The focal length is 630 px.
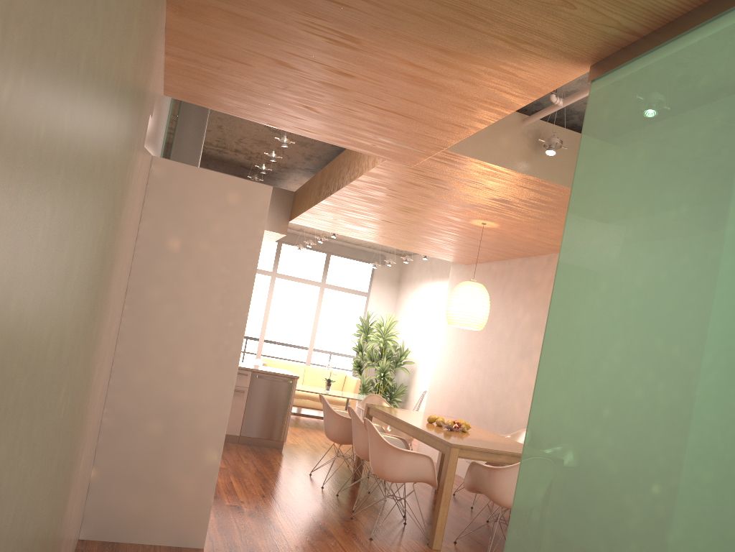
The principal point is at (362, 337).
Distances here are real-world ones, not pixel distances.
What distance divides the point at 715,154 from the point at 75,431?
2.17 m

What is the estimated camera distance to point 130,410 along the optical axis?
12.3 ft

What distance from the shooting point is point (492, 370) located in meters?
7.77

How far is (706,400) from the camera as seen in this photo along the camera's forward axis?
5.40 feet

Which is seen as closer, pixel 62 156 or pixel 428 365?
pixel 62 156

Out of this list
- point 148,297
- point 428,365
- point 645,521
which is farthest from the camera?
point 428,365

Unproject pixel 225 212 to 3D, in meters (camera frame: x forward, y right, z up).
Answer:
(3.85, -0.84, 0.76)

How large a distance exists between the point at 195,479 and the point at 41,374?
278cm

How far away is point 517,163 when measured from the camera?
14.4 ft

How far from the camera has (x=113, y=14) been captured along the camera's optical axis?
1.27 metres

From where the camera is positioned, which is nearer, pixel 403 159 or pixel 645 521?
pixel 645 521

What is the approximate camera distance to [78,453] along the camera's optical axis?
8.16ft

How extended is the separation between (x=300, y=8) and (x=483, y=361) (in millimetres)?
6113

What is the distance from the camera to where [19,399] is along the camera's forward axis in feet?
3.44

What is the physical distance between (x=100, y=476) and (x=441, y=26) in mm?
3006

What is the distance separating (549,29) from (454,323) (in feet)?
13.0

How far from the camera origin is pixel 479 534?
546 cm

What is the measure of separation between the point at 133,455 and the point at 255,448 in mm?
3622

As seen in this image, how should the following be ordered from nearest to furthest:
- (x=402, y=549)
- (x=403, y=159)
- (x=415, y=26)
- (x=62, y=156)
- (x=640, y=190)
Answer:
(x=62, y=156), (x=640, y=190), (x=415, y=26), (x=403, y=159), (x=402, y=549)

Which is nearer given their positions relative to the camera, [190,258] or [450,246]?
[190,258]

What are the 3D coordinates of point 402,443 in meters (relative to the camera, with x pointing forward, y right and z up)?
(5.34, 0.33, -0.89)

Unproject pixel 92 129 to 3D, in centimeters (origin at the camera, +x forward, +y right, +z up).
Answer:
(127, -54, 42)

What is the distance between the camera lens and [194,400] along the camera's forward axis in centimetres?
385
